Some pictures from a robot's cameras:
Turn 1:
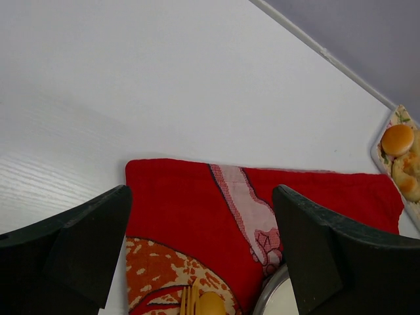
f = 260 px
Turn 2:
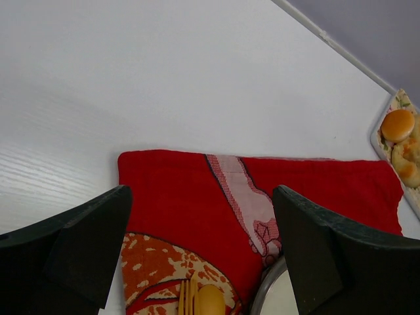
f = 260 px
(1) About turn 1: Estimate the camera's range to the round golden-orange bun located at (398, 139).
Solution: About 539 millimeters.
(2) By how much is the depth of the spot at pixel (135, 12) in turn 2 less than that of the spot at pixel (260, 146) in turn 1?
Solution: 76 millimeters.
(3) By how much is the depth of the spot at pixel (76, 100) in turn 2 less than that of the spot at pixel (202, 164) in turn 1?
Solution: 63 millimeters.
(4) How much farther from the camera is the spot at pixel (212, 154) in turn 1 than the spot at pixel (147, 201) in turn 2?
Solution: 72 millimeters.
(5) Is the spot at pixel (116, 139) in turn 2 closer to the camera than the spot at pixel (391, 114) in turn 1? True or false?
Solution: True.
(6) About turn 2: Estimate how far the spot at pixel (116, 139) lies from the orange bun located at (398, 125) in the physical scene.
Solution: About 554 millimeters.
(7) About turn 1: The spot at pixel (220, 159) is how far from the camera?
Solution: About 353 millimeters.
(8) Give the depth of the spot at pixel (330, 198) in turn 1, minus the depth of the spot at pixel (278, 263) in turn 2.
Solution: 108 millimeters.
